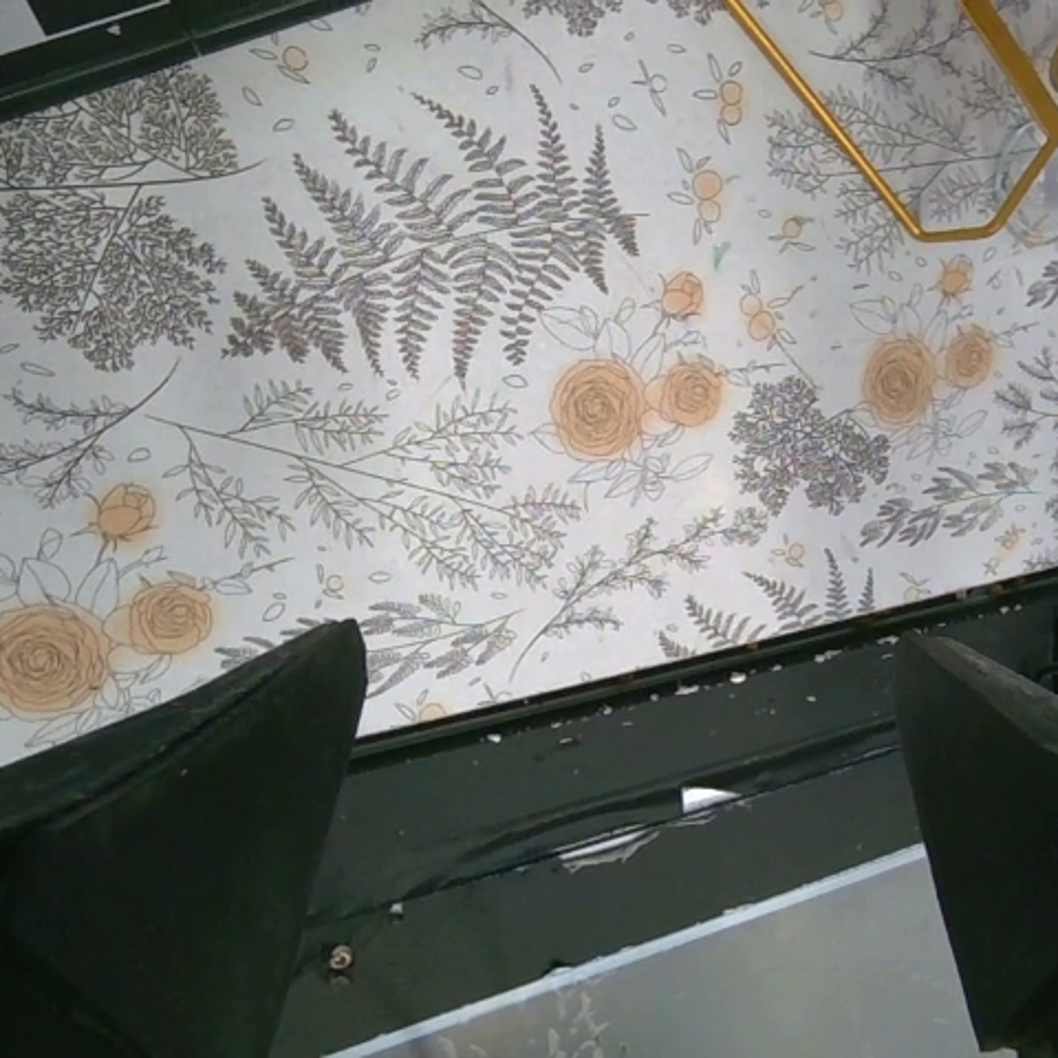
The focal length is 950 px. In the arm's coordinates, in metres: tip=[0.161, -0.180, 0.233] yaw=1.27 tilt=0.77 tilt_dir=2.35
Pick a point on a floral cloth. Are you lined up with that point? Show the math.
Floral cloth: pixel (426, 325)
Spot straight below the gripper: (383, 475)
Gap right in the picture ≈ 0.019 m
Gap up in the picture ≈ 0.054 m
Picture right, in the arm's axes = (cos(yaw), sin(yaw)) = (cos(1.27), sin(1.27)) = (0.296, 0.955)
Picture up, in the arm's axes = (-sin(yaw), cos(yaw)) = (-0.955, 0.296)
Move = gap right × picture right + gap up × picture up = 0.019 × (0.296, 0.955) + 0.054 × (-0.955, 0.296) = (-0.046, 0.034) m
Goal = tip + move = (0.161, -0.180) + (-0.046, 0.034) = (0.115, -0.146) m
Distance to move = √((-0.046)² + 0.034²) = 0.057 m
Lined up (within 0.02 m)? 0.057 ≥ 0.02, so no
